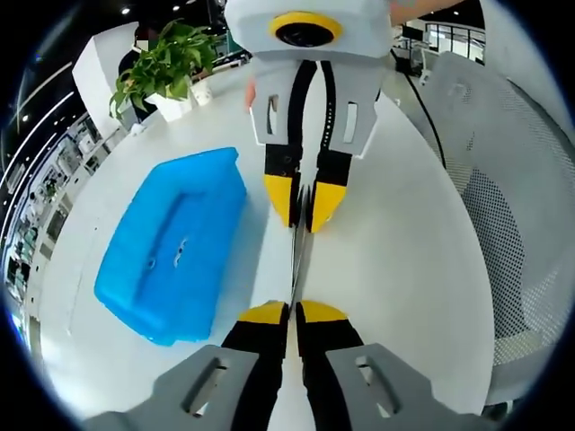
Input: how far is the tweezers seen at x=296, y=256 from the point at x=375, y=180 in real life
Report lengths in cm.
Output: Around 11.2 centimeters.
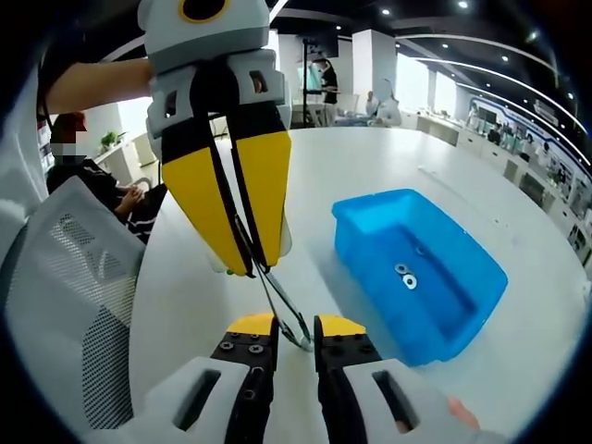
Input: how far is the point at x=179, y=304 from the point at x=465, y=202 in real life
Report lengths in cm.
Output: Around 49.5 centimeters.
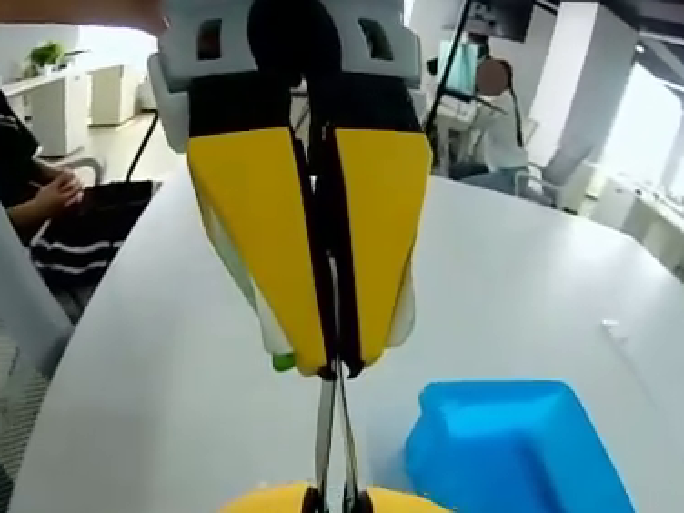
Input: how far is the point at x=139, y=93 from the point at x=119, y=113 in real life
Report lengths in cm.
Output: Around 63.1 centimeters.
